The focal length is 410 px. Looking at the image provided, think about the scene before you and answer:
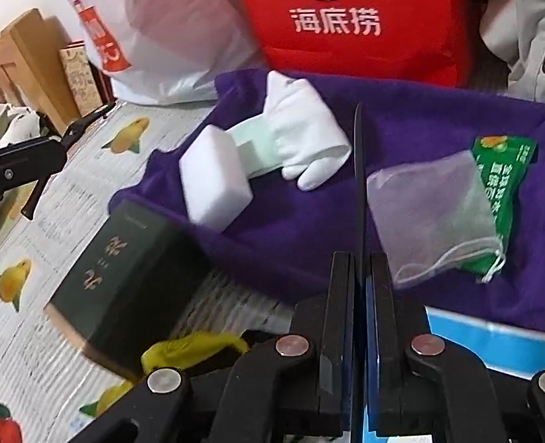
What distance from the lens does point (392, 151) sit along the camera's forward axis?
336mm

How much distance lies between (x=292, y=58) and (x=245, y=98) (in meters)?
0.067

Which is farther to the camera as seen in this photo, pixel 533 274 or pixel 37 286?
pixel 37 286

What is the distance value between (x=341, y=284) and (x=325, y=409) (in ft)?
0.128

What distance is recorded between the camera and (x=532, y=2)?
0.780 ft

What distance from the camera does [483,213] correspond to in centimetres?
25.3

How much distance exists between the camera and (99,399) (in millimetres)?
295

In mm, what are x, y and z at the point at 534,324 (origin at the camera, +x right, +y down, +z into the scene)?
(141, 64, 190)

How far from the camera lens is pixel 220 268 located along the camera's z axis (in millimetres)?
305

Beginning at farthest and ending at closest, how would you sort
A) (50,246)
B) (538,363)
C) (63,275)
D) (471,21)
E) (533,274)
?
(50,246) > (63,275) > (471,21) > (533,274) > (538,363)

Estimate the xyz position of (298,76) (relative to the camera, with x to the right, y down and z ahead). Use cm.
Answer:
(2.3, -14.7, 39.9)

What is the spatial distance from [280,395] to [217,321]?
0.243 metres

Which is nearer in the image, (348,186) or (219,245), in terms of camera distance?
(219,245)

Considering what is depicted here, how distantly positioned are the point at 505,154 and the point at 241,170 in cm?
21.1

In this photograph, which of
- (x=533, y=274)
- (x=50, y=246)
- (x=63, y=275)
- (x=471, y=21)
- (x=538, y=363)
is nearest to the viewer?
(x=538, y=363)

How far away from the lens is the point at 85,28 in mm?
430

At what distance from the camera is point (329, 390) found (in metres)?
0.068

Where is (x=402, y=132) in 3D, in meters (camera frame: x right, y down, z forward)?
(0.115, -0.079, 0.343)

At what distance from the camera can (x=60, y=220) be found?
1.484 feet

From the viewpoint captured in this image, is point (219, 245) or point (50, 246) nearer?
point (219, 245)

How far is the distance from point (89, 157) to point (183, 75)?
0.595 feet

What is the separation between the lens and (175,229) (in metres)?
0.292

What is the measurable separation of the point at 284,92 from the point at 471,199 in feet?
0.629
